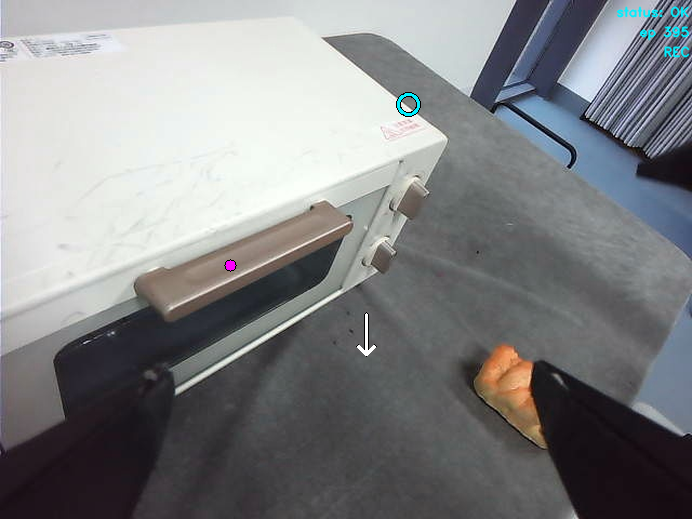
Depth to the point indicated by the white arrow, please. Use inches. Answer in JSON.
{"estimate_in": 19.5}
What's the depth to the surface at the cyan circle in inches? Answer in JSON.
{"estimate_in": 35.9}
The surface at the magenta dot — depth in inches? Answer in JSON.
{"estimate_in": 10.4}
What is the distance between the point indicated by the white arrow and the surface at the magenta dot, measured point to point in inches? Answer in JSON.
{"estimate_in": 10.2}
